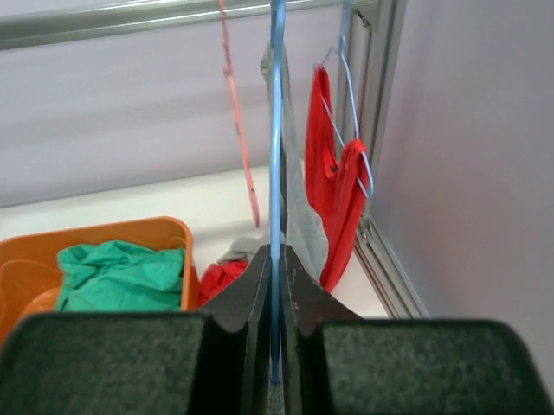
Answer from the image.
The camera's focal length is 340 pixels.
**Question:** How far does the point at (109, 207) lie from the point of view of this shot (mm)?
**Answer:** 914 millimetres

**Question:** the point at (531, 322) vs the point at (198, 226), which is further away
**Answer:** The point at (198, 226)

**Question:** in the picture how much farther away the point at (55, 223) is than the point at (381, 268)
Give it in mm.
**Answer:** 194 millimetres

**Question:** Check whether the distance from the camera to the point at (22, 94) exceeds 1200 millimetres.
**Answer:** No

**Question:** In this picture, how far from the camera is the point at (391, 145) (mm)?
**Answer:** 702 millimetres

